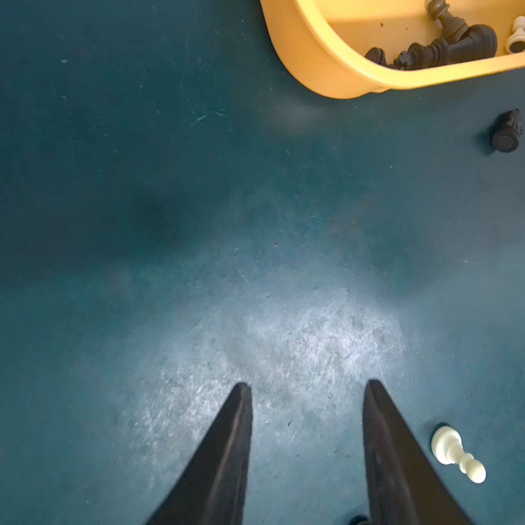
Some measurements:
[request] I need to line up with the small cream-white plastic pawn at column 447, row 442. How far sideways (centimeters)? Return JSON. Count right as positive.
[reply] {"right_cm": 9.2}
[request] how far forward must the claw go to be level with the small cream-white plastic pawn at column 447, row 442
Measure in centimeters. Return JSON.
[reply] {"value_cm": 7.3}
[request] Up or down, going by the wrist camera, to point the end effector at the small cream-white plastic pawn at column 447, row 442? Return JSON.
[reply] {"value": "down"}
